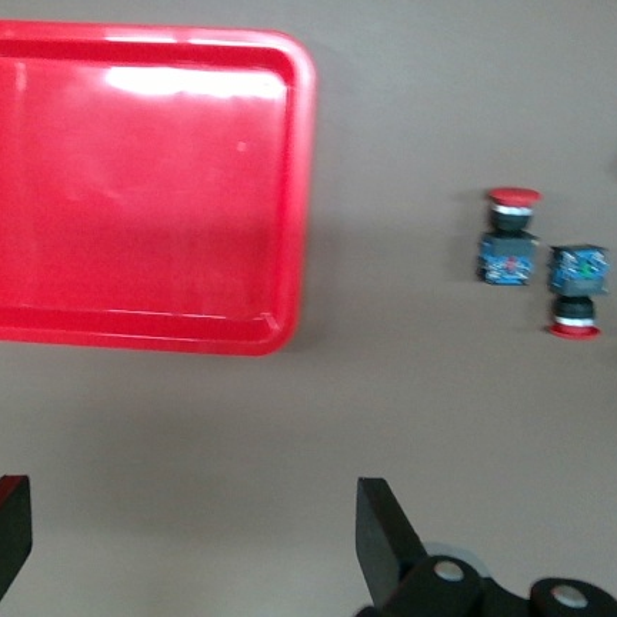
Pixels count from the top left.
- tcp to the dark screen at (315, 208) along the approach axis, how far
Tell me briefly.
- There isn't a dark screen in this view.
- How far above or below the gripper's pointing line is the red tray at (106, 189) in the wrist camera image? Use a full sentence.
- According to the wrist camera, the red tray at (106, 189) sits relative to the claw's center line at 11.3cm up.
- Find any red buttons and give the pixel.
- (512, 239)
